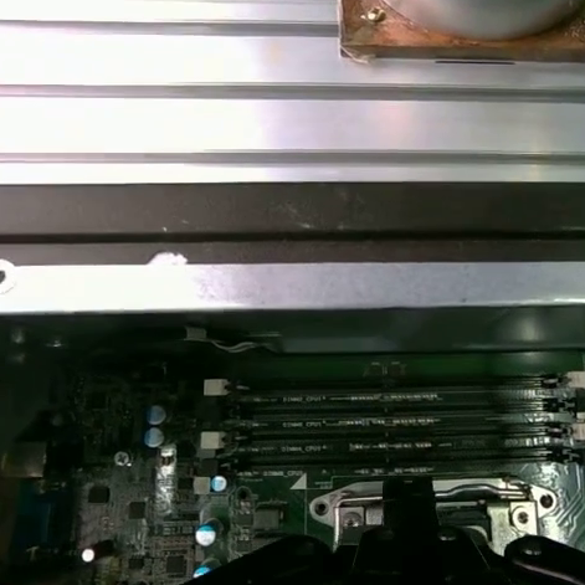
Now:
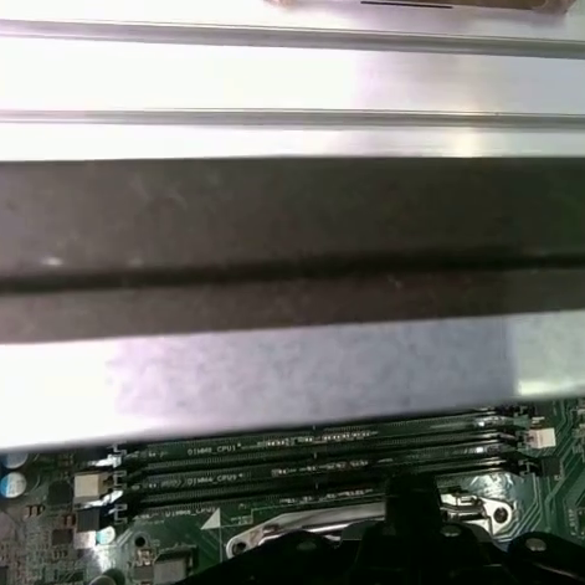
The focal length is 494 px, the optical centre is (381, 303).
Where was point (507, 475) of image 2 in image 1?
[553, 465]
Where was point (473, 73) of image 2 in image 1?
[532, 118]
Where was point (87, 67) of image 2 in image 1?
[218, 118]
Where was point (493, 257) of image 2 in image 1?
[511, 236]
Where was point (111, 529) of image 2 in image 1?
[223, 479]
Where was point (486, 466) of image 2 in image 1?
[534, 455]
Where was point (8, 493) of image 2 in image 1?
[150, 444]
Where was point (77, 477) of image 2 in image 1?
[203, 433]
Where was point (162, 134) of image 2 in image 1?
[272, 170]
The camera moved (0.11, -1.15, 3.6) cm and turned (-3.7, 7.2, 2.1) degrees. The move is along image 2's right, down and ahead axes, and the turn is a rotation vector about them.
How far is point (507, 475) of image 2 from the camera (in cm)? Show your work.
Match in image 1: (553, 465)
Lens distortion: small
Without the rotation = (553, 465) rotated by (3.7, -7.2, -2.1) degrees = (488, 420)
Disparity in y = 420 - 475 = -55 px
Pixels from centre = 420 - 303 = 117 px
Depth = (focal length * move down - pixels from centre * move ahead) / disparity = (494 * (-1.15) - 117 * 3.6) / (-55) = (-568.1 - 421.2) / (-55) = -989.3 / (-55) = 18.0 cm
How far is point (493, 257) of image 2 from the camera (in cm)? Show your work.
Match in image 1: (511, 236)
Lens distortion: small
Without the rotation = (511, 236) rotated by (3.7, -7.2, -2.1) degrees = (444, 202)
Disparity in y = 202 - 257 = -55 px
Pixels from centre = 202 - 303 = -101 px
Depth = (focal length * move down - pixels from centre * move ahead) / disparity = (494 * (-1.15) - (-101) * 3.6) / (-55) = (-568.1 - (-363.6)) / (-55) = -204.5 / (-55) = 3.7 cm
